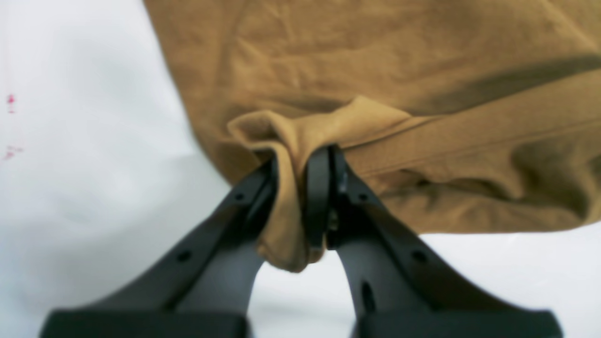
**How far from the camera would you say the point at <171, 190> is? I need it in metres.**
0.159 m.

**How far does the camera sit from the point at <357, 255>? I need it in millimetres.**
84 mm.

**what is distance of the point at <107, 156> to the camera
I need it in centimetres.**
16.6 cm.

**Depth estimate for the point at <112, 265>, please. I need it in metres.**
0.170 m.

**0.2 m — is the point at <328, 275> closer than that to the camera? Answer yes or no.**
Yes.

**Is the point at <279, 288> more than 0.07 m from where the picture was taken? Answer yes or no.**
Yes.

